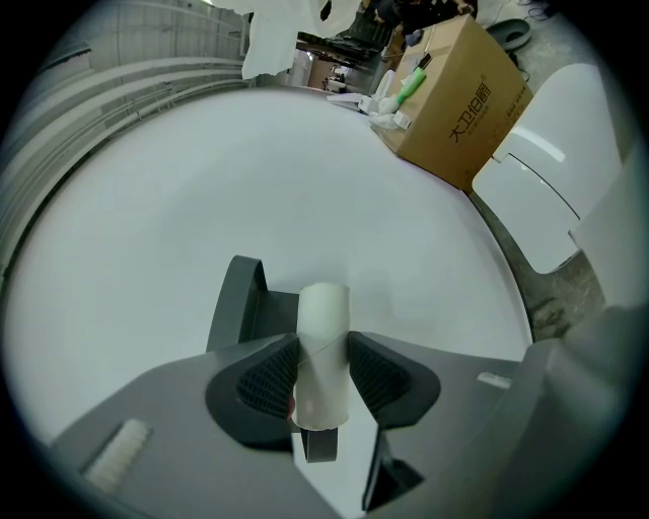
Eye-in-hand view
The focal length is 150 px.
1. Say the depth of pixel 254,160. Answer in millimetres. Reply in plain English.
Estimated at 335 millimetres.
2. From the camera's viewpoint, is pixel 345,127 closer in than pixel 341,293?
No.
3. Looking at this photo, what's the depth of pixel 204,219 (millimetres)? Reply in plain English.
It's 220 millimetres away.
4. Report the point-to-point distance between pixel 433,320 and pixel 254,160. Answer in millimetres. Reply in plain English.
Around 535 millimetres, point to point.
5. Could you tell me how far apart pixel 204,219 and pixel 345,127 really are (millimetres)? Reply in plain English.
About 788 millimetres apart.
6. farther from camera: pixel 433,320 or pixel 246,167? Reply in plain English.
The more distant is pixel 246,167.
7. From where this photo was taken, how far away is pixel 282,166 (millimetres)? Reply in plain English.
The depth is 342 millimetres.
8. how far apart pixel 246,167 and pixel 282,166
Answer in millimetres. Reply in plain English.
Approximately 87 millimetres.
